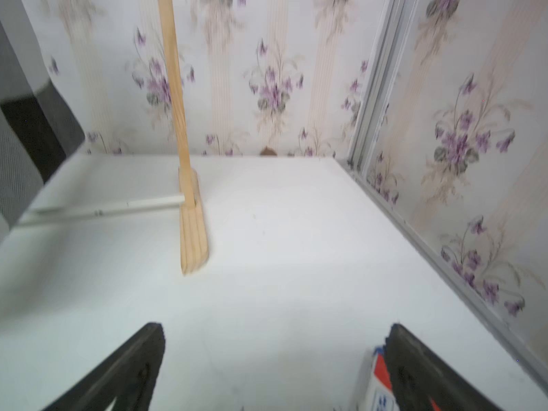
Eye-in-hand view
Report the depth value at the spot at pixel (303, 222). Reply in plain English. Seen from the camera, the spot at pixel (303, 222) lies at a depth of 32.8 cm.
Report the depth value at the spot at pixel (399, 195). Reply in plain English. Seen from the camera, the spot at pixel (399, 195) lies at a depth of 47.1 cm.
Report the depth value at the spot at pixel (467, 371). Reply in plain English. Seen from the camera, the spot at pixel (467, 371) lies at a depth of 19.1 cm.
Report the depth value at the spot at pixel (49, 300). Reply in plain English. Seen from the camera, the spot at pixel (49, 300) lies at a depth of 19.9 cm.
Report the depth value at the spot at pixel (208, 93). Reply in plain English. Seen from the camera, the spot at pixel (208, 93) lies at a depth of 46.5 cm.
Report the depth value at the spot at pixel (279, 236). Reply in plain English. Seen from the camera, the spot at pixel (279, 236) lies at a depth of 30.0 cm.
